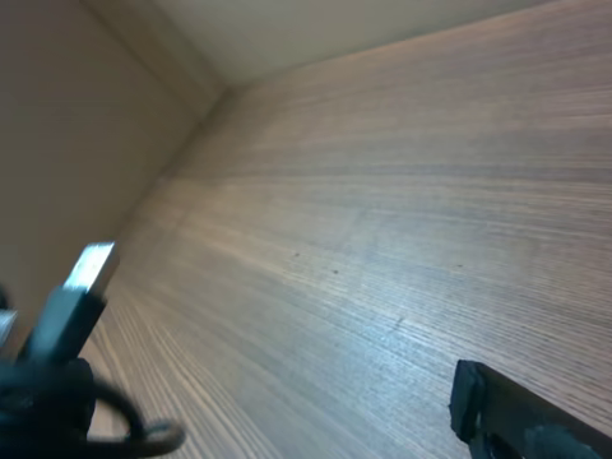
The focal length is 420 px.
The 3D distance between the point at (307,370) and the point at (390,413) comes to 0.085 m.
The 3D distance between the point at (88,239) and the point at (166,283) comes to 0.347 m.
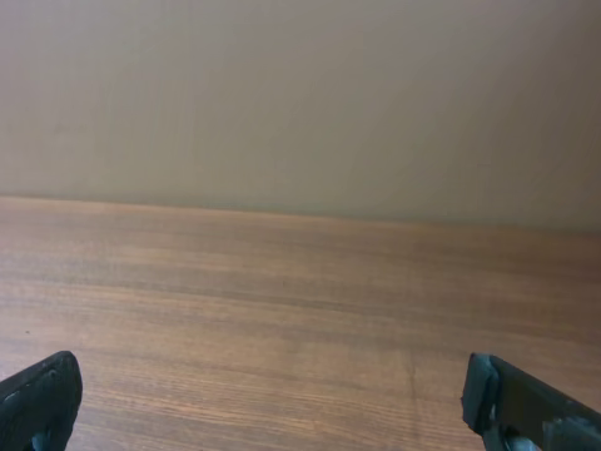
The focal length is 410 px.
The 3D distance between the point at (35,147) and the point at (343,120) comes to 0.501 m.
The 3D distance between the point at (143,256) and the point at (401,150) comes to 0.384 m.
